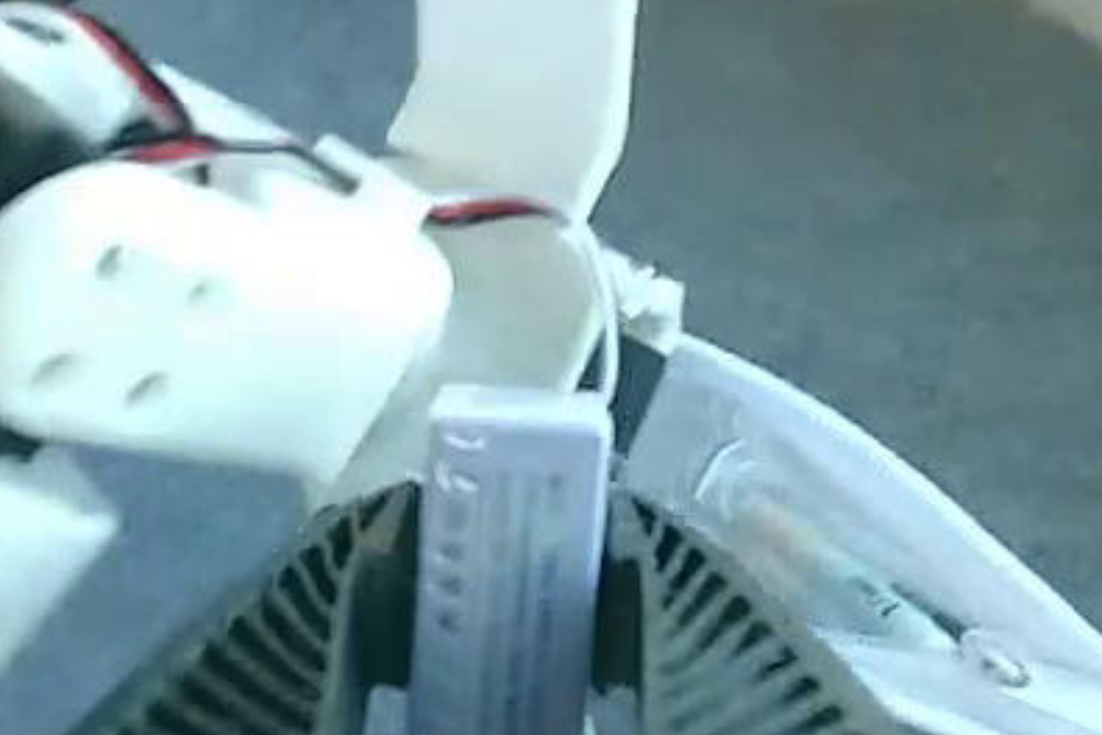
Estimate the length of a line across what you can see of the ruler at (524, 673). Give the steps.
Actual size: about 1.6 cm
Edge pixels: (409, 666), (587, 677)
Apparent size = sqrt((587 - 409)^2 + (677 - 666)^2) = 178 px
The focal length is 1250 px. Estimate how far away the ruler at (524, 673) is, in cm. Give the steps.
Distance = focal length * actual size / apparent size = 1250 * 1.6 / 178 = 11.2 cm
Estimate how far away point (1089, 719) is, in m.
0.205
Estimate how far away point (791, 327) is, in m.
0.469
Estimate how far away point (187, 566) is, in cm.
41.5
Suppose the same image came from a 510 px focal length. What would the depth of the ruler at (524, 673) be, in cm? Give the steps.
Distance = focal length * actual size / apparent size = 510 * 1.6 / 178 = 4.6 cm
